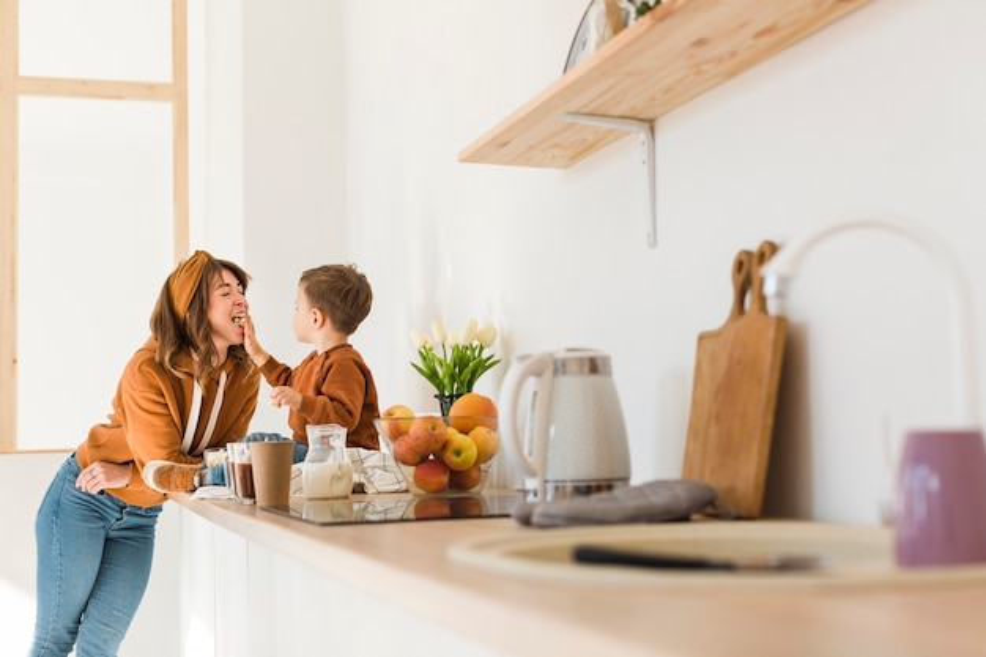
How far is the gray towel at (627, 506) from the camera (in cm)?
111.0
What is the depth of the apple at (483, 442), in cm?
184.6
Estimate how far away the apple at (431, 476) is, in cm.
183.0
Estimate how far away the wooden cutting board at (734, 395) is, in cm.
130.7
